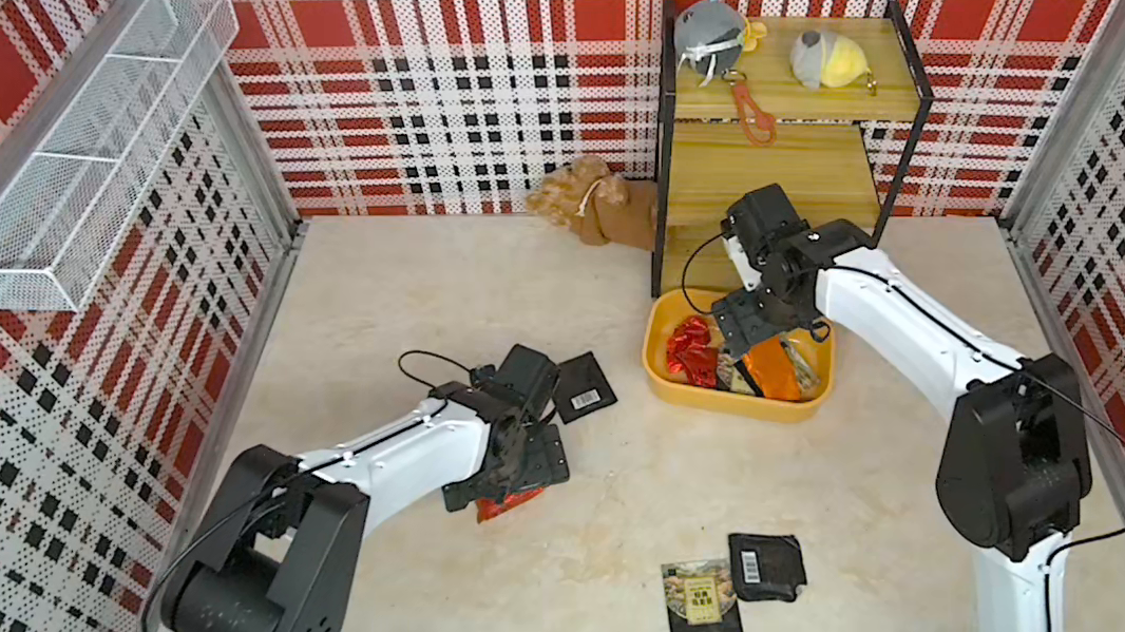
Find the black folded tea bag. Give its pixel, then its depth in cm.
(765, 567), 88.2 cm
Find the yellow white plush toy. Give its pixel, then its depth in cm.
(820, 60), 86.6 cm
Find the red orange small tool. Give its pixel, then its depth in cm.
(759, 127), 86.2 cm
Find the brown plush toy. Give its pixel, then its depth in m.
(585, 195), 1.153 m
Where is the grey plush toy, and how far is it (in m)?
(708, 33), 0.870 m
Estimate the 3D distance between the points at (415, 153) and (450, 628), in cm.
70.1
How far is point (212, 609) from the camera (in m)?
0.47
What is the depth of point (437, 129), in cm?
117.0
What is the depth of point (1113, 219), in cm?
105.1
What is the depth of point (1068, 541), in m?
0.57
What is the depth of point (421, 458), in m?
0.58
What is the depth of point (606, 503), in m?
0.94
